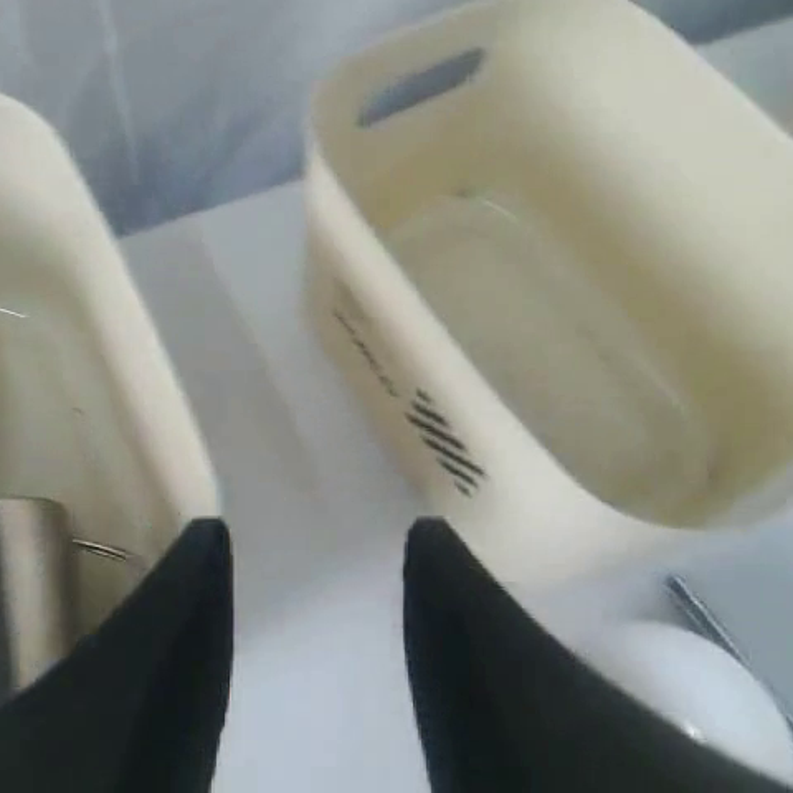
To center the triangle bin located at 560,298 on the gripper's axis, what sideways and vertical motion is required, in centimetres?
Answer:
14.7 centimetres right; 6.2 centimetres down.
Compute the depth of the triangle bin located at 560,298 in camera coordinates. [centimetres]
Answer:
47.9 centimetres.
